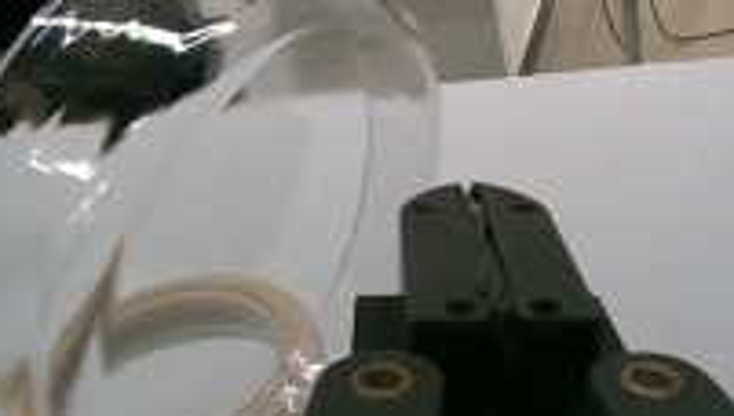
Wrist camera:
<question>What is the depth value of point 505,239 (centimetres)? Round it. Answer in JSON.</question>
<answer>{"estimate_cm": 10}</answer>
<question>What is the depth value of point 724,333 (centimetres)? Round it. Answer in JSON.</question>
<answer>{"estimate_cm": 27}</answer>
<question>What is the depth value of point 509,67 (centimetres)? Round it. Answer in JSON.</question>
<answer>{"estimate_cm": 184}</answer>
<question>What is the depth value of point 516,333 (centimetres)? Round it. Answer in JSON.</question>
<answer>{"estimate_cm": 8}</answer>
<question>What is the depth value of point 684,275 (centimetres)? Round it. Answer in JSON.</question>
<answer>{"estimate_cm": 30}</answer>
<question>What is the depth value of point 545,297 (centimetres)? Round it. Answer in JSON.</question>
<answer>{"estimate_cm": 8}</answer>
